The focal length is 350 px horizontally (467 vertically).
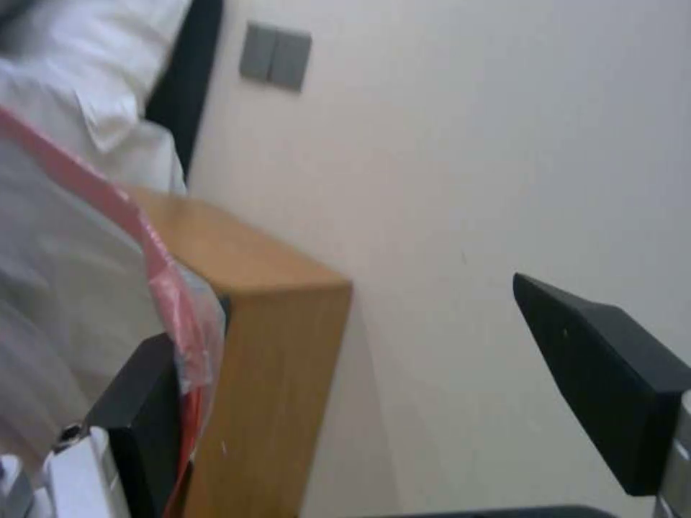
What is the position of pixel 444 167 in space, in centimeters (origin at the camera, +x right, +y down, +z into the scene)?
(17.5, -12.5, 61.4)

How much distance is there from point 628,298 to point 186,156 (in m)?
0.904

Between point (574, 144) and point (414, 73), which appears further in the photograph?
point (414, 73)

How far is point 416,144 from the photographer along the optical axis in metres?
0.636

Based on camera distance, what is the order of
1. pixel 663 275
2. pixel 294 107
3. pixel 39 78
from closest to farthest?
pixel 663 275 → pixel 39 78 → pixel 294 107

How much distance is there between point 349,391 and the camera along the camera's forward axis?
0.682m

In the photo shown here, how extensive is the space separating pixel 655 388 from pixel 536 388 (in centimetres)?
54.8

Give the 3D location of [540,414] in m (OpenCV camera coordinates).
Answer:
(0.308, 0.179, 0.543)

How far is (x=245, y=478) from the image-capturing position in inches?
19.30

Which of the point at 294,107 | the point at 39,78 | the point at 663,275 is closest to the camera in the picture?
the point at 663,275

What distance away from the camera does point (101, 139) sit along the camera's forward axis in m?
0.641

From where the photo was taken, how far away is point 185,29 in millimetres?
777

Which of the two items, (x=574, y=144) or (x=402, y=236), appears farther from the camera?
(x=402, y=236)

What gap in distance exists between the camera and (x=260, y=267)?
497mm

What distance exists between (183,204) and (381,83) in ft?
1.389

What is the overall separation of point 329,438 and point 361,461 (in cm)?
7.4

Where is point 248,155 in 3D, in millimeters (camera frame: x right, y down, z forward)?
(-219, -184, 794)

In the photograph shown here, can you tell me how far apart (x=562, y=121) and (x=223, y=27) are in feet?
2.424

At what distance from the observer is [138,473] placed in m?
0.077

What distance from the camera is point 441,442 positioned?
1.991 ft

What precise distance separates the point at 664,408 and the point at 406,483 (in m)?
0.629

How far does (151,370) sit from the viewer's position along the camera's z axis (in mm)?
88
